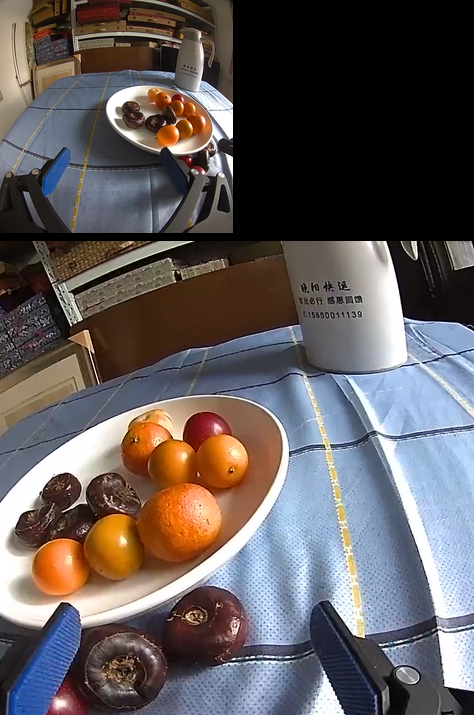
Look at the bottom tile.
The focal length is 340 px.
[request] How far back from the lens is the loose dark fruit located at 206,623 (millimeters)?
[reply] 150
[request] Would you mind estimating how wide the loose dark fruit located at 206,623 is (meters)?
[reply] 0.040
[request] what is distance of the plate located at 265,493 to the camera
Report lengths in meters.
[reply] 0.187
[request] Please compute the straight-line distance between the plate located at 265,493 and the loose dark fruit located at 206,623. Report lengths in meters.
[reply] 0.080
